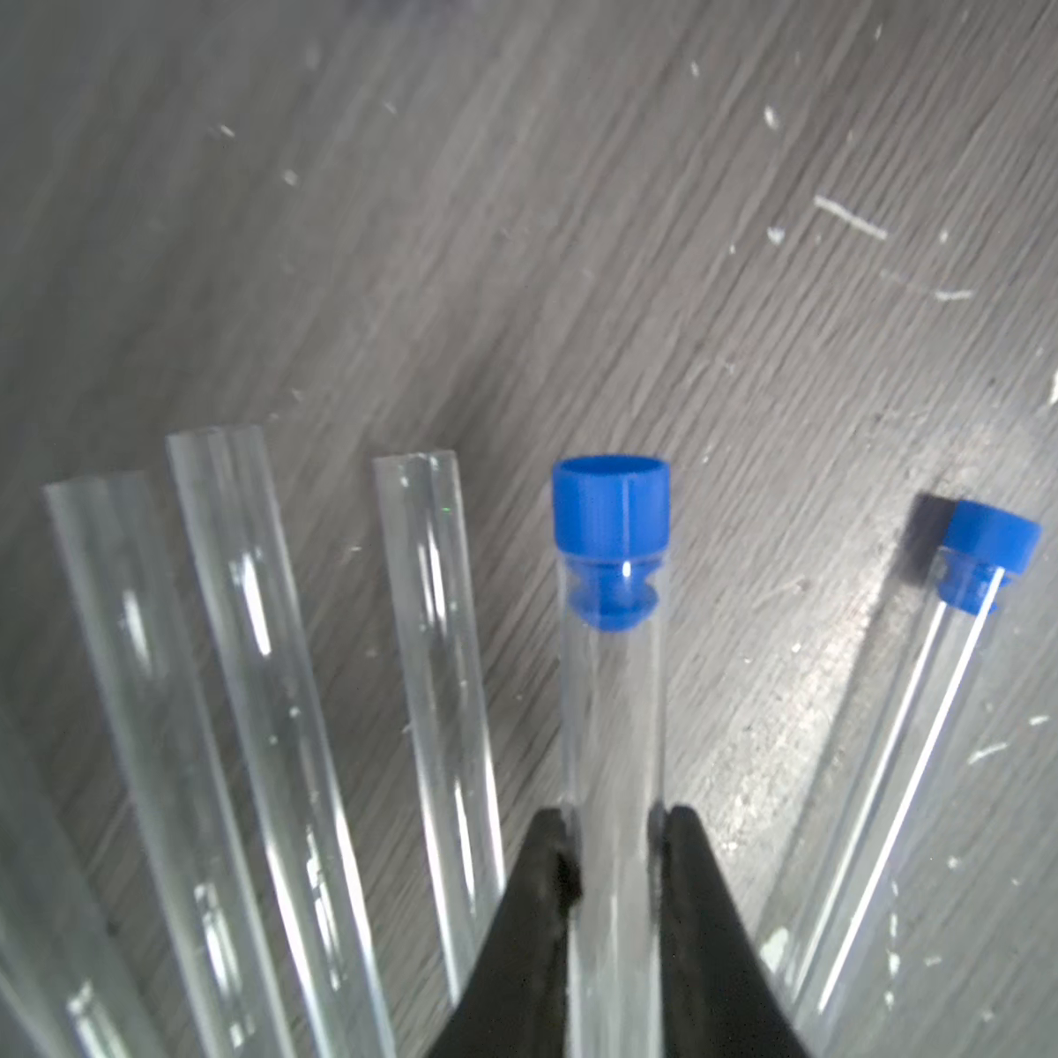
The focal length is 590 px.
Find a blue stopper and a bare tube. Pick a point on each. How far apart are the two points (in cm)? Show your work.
Blue stopper: pixel (990, 541), depth ≈ 11.5 cm
Bare tube: pixel (420, 501), depth ≈ 12.3 cm
Gap in the image plane ≈ 11.3 cm
Depth gap = 12.3 - 11.5 = 0.8 cm
Total distance = √(gap in the image plane² + depth gap²) = √(11.3² + 0.8²) = 11.3 cm
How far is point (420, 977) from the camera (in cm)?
13.4
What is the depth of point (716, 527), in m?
0.126
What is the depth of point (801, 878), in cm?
13.5
